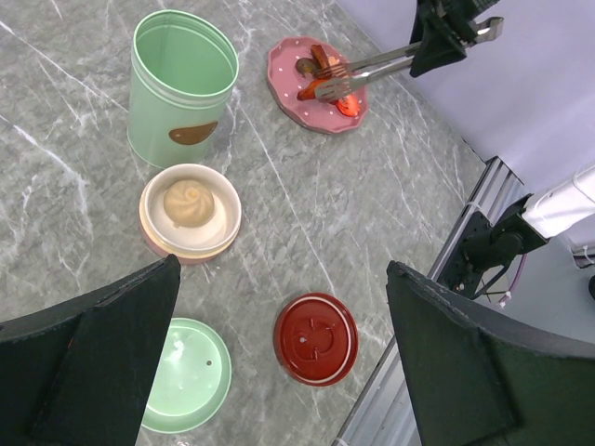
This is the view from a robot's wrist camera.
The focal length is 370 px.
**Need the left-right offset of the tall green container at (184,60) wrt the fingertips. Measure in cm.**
13.1 cm left

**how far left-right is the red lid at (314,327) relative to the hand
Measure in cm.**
2.9 cm right

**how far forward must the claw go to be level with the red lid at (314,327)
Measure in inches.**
4.8 in

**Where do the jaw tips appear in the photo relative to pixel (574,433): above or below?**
above

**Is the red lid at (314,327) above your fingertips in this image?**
no

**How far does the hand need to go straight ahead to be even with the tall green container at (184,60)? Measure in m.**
0.339 m

